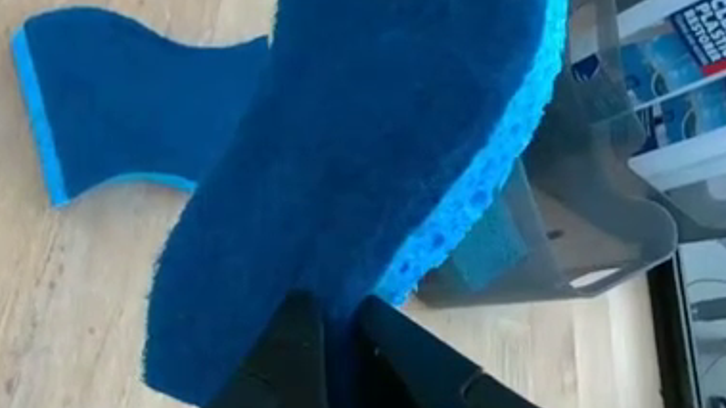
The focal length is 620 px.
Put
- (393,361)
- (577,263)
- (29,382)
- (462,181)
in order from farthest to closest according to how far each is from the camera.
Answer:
(577,263)
(29,382)
(462,181)
(393,361)

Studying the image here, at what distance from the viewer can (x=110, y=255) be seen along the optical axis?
205 mm

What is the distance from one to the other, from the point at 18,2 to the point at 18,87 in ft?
0.108

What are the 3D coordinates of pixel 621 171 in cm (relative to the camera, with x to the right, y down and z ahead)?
(15.2, -1.9, 38.9)

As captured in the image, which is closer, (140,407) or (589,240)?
(140,407)

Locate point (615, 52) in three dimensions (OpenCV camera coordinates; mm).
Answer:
(145, -88, 380)

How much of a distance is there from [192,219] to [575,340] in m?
0.335

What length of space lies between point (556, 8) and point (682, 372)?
43.9 cm

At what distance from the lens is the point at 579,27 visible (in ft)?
1.314

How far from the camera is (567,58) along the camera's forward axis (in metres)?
0.398

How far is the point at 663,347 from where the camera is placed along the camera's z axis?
1.572ft

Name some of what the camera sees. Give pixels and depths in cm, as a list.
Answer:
- sponge (372,154): 10.9 cm

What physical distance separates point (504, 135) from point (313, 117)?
3.5 centimetres

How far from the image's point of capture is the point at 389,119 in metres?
0.109

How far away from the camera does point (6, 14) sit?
0.667 ft

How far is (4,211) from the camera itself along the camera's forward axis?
0.605ft

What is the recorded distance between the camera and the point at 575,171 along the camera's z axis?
0.379 m

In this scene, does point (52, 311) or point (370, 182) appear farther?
point (52, 311)
